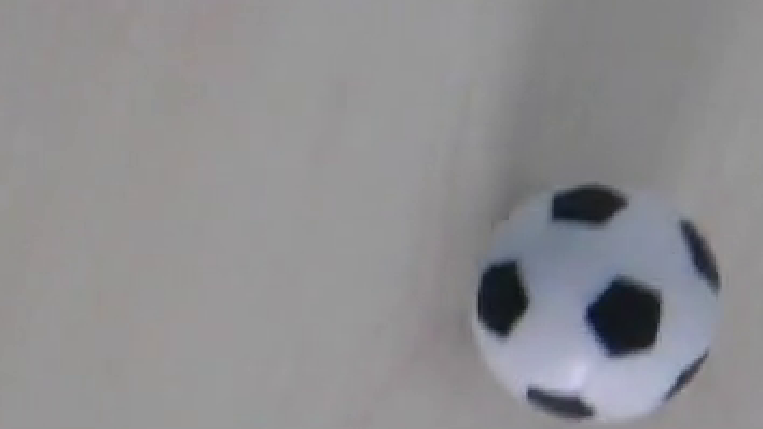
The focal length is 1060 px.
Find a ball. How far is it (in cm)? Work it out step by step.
Pixel: (598, 302)
Edges: (575, 418), (619, 192)
Span in the image = sqrt((619 - 575)^2 + (418 - 192)^2) = 230 px
Actual span ≈ 3.3 cm
Distance = focal length * actual span / span in the image = 1060 * 3.3 / 230 = 15.2 cm
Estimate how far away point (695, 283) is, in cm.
14.8
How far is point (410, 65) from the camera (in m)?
0.177
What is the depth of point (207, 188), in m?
0.175
